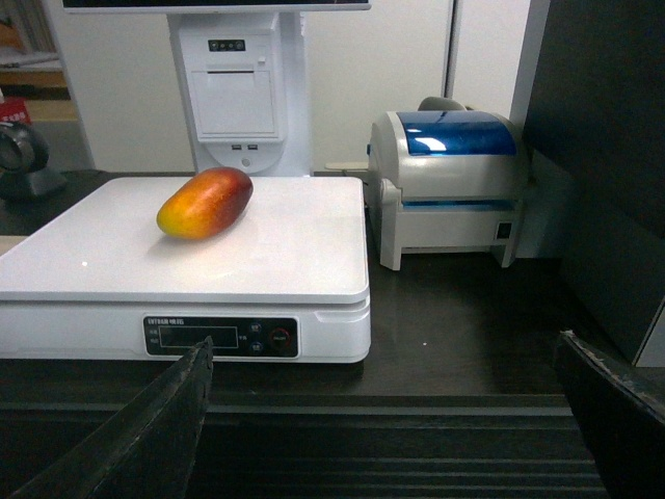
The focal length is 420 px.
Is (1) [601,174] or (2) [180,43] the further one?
(2) [180,43]

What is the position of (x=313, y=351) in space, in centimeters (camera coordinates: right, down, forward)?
(-2.3, 8.2, 36.8)

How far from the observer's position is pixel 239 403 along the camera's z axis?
372 millimetres

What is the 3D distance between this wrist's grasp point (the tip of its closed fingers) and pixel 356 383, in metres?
0.295

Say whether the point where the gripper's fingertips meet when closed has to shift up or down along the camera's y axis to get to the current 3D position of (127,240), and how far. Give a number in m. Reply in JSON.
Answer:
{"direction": "up", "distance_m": 0.041}

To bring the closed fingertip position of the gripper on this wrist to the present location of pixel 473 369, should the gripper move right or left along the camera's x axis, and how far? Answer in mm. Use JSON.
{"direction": "right", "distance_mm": 117}

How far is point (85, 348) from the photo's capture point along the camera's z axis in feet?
1.226

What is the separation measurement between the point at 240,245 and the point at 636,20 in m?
0.374

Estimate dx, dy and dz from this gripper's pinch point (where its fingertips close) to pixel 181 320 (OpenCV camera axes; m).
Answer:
(-0.143, 0.030, 0.253)

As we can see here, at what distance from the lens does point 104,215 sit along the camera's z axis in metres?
0.486

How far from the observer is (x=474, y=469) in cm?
41.0

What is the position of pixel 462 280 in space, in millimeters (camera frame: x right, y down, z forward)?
(154, 27, 528)

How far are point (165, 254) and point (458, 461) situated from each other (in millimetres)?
347

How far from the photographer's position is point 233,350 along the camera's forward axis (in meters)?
0.362

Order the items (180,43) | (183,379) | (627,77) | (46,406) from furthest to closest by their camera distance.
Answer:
(180,43) → (46,406) → (627,77) → (183,379)

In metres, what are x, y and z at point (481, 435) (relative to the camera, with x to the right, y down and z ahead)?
(0.132, 0.165, 0.390)

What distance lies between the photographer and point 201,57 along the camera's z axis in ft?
1.819

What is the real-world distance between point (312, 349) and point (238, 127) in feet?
1.226

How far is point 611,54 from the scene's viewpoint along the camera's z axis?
1.102 ft

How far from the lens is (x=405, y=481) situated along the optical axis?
41.9 centimetres

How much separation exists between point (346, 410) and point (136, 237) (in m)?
0.275

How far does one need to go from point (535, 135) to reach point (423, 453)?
0.369 meters

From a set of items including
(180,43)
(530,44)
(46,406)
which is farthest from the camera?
(180,43)

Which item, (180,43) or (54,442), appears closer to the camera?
(54,442)

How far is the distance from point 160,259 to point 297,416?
0.639 ft

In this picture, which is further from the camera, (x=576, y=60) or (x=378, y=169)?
(x=378, y=169)

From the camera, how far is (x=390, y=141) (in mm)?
506
